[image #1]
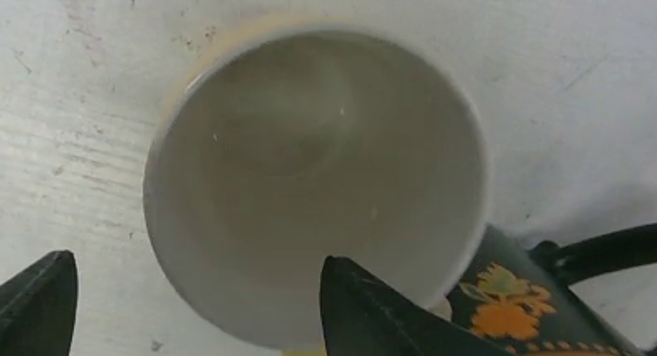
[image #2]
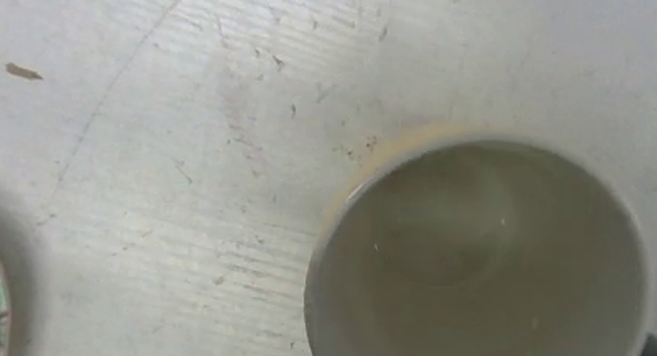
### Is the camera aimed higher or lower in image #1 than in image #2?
Lower

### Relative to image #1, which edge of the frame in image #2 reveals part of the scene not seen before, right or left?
Left

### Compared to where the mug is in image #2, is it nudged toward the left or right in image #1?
Left

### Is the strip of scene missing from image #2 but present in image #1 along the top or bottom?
Bottom

